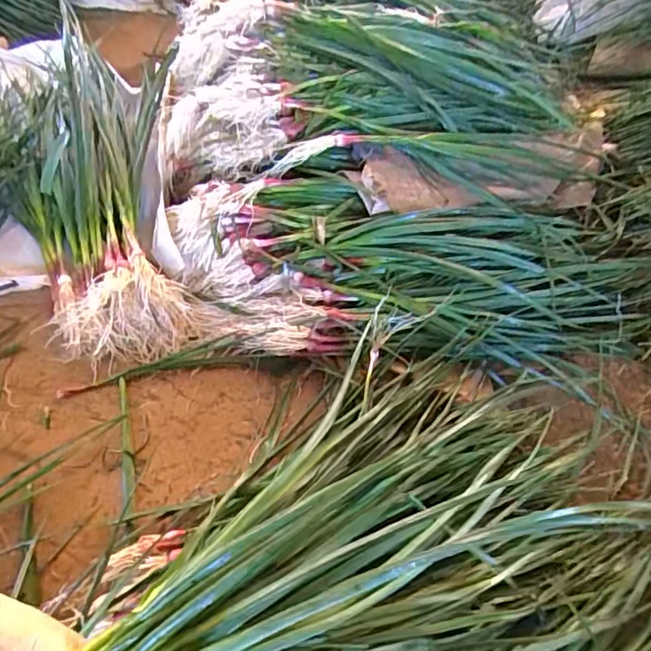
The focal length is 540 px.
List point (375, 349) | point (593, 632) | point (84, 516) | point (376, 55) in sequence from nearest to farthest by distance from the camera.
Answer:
point (593, 632)
point (84, 516)
point (375, 349)
point (376, 55)

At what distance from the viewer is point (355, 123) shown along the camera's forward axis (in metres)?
0.72

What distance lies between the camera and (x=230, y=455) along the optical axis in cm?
59.7

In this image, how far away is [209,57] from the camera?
0.79 meters

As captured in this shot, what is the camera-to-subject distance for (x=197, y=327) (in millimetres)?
673

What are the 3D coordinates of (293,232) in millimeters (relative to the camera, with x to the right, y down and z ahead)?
(-40, -119, 686)

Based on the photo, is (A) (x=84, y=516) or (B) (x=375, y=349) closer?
(A) (x=84, y=516)

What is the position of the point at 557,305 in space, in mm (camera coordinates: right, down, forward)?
(298, -26, 689)

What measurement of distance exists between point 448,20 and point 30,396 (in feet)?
2.58

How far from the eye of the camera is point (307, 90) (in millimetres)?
713

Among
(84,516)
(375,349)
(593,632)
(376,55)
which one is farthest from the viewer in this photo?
(376,55)

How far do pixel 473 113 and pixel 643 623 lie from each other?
64.4 cm

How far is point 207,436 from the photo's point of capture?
0.61 meters

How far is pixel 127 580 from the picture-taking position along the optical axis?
47.9 centimetres

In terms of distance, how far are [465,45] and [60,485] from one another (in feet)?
2.60

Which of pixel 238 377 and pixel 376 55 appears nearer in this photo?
pixel 238 377

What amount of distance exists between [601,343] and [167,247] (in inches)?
22.54

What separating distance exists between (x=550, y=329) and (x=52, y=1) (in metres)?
1.15

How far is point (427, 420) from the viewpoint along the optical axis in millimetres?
591

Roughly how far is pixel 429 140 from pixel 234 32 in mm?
307

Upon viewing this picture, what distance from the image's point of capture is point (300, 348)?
24.89 inches

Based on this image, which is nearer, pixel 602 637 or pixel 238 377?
pixel 602 637

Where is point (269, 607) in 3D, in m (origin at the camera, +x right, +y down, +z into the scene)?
(-0.040, 0.198, 0.375)
